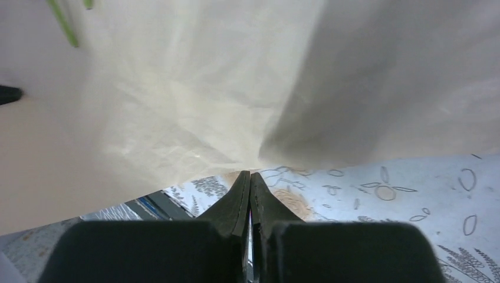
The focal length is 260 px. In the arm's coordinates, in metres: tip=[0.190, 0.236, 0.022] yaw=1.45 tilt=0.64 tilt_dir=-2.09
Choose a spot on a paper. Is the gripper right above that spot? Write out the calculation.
Paper: pixel (203, 88)
Spot straight below the gripper: (268, 158)
Error right in the image ≈ -0.048 m
Error up in the image ≈ 0.037 m
Image right, in the arm's axes = (cos(yaw), sin(yaw)) = (cos(1.45), sin(1.45)) = (0.121, 0.993)
Image up, in the arm's axes = (-sin(yaw), cos(yaw)) = (-0.993, 0.121)
Move = error right · image right + error up · image up = -0.048 · (0.121, 0.993) + 0.037 · (-0.993, 0.121) = (-0.043, -0.043) m
Goal = tip + move = (0.190, 0.236) + (-0.043, -0.043) = (0.147, 0.193) m
Length of the move = √((-0.043)² + (-0.043)²) = 0.061 m
Lined up (within 0.02 m)? 0.061 ≥ 0.02, so no
